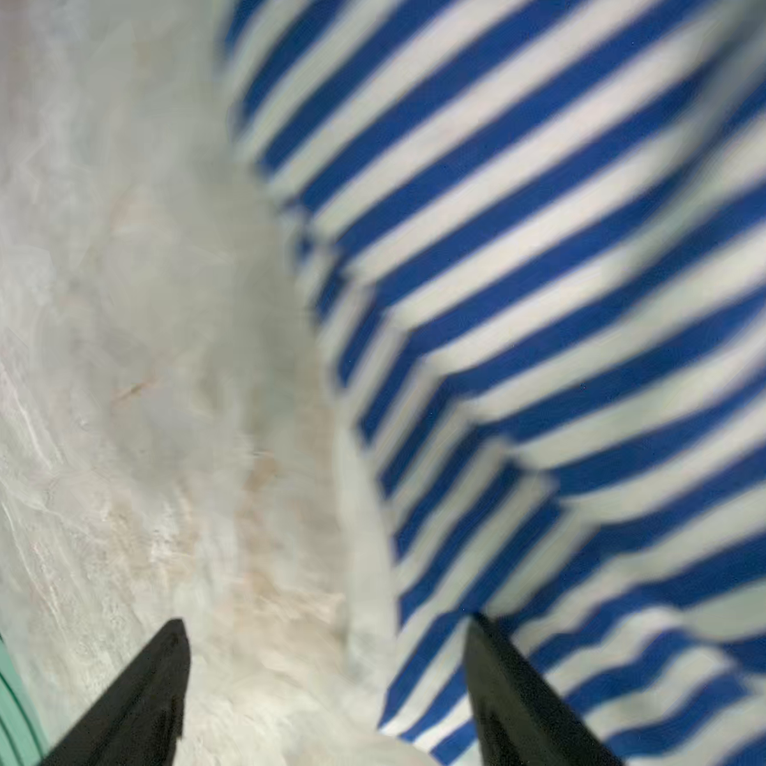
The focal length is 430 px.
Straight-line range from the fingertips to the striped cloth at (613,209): 3.7 in.
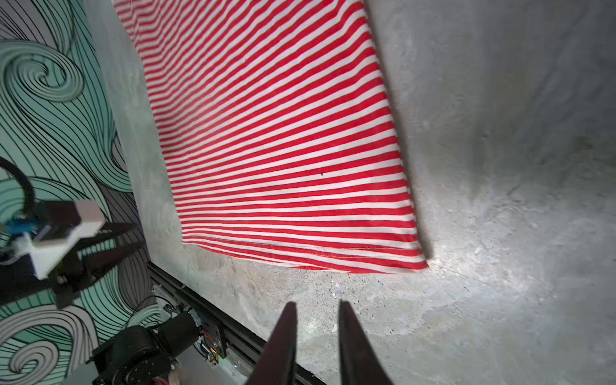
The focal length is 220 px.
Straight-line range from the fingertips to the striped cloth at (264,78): 7.6 in.
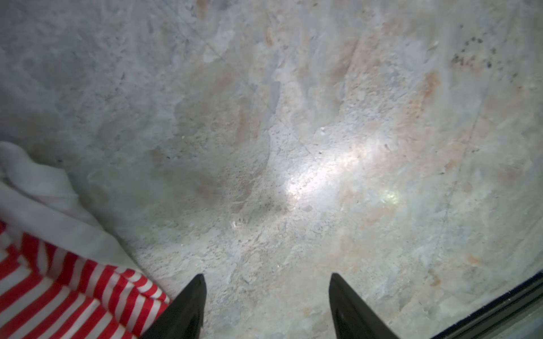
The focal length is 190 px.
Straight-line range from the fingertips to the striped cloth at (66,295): 4.4 in.
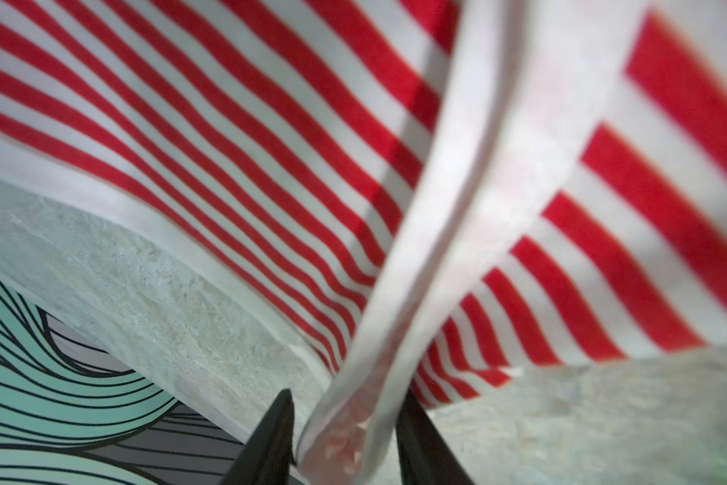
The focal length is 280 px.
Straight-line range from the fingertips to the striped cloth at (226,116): 3.4 in.
